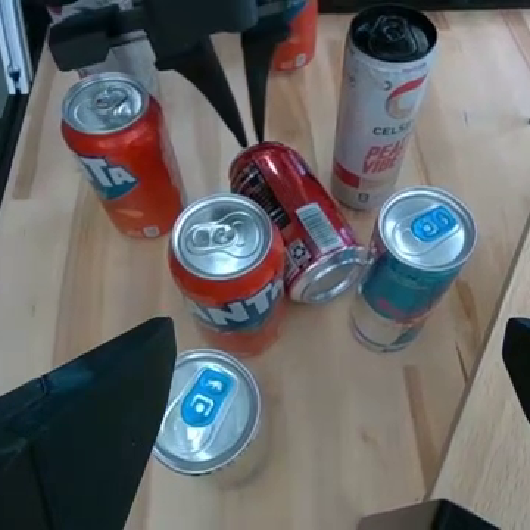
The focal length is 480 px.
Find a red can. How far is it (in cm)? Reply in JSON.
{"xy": [274, 178], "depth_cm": 34.7}
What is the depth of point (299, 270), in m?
0.32
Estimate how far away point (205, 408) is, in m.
0.20
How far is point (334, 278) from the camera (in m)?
0.34
